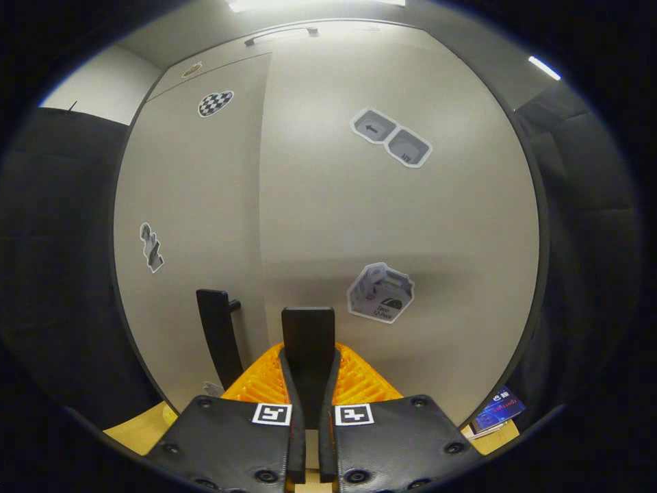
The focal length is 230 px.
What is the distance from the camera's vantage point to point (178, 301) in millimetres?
186

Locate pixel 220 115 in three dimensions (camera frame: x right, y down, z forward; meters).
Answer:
(-0.112, -0.161, 0.174)

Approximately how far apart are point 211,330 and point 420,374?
0.589ft

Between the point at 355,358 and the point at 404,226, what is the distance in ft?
0.327

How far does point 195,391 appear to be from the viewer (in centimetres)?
19.5

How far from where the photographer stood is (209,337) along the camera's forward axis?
15.0 centimetres

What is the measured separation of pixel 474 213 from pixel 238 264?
0.196 metres

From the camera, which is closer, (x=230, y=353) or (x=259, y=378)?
(x=259, y=378)

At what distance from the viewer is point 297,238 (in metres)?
0.149

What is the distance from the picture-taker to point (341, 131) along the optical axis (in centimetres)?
14.5

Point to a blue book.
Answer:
[495, 411]

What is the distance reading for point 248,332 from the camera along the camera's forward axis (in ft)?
0.577

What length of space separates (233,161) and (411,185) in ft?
0.503

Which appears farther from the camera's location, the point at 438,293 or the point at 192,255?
the point at 192,255

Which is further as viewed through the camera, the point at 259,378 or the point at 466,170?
the point at 466,170

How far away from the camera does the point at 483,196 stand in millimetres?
135

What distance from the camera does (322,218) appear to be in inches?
5.80

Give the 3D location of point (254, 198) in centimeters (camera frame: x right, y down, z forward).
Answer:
(-6.0, -4.6, 17.1)
